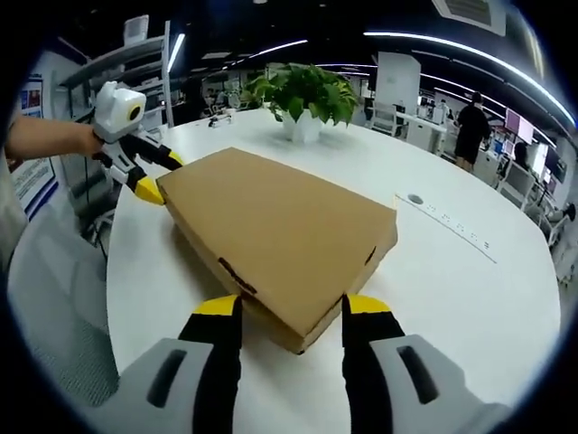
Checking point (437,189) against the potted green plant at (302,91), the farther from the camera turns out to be the potted green plant at (302,91).
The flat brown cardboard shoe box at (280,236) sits 14.5 centimeters from the camera.
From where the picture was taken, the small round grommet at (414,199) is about 36.6 centimeters away.
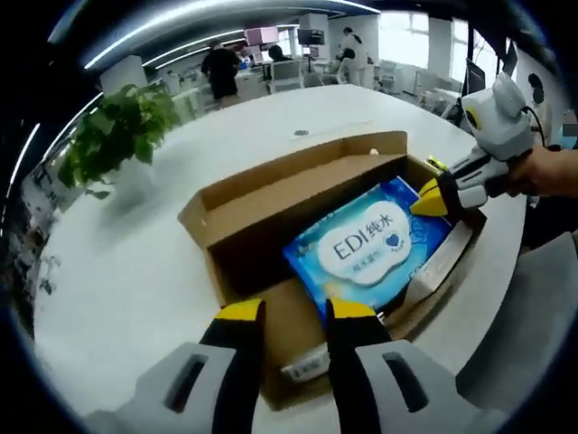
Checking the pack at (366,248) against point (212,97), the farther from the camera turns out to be point (212,97).
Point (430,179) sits 21.4 centimeters from the camera.
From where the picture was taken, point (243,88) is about 232.4 centimeters away.
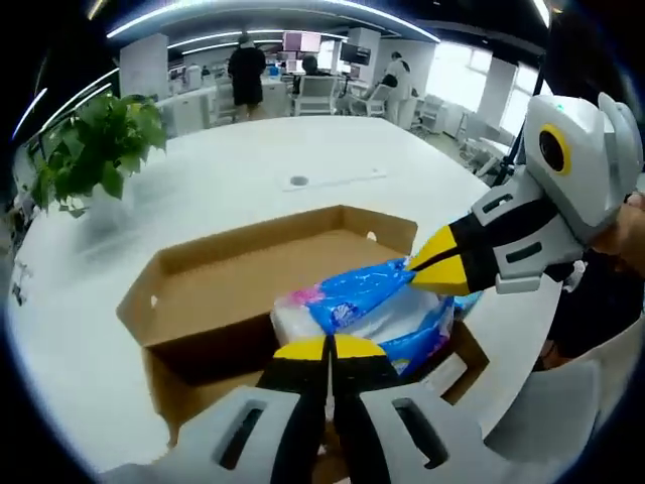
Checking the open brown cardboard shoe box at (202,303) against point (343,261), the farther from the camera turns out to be point (343,261).
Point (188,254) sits 25.1 centimeters from the camera.
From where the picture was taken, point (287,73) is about 240.1 centimeters away.
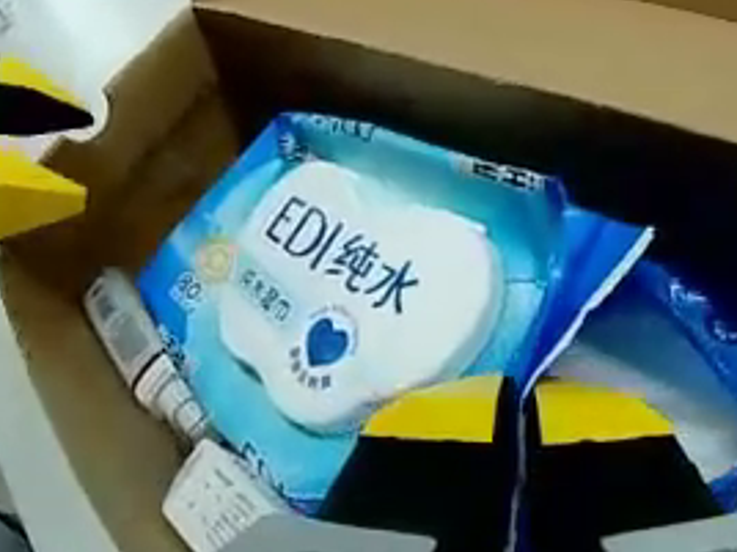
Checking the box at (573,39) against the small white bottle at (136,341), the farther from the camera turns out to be the small white bottle.
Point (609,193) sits 13.9 centimeters from the camera.
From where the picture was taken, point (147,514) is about 14.5 centimeters away.
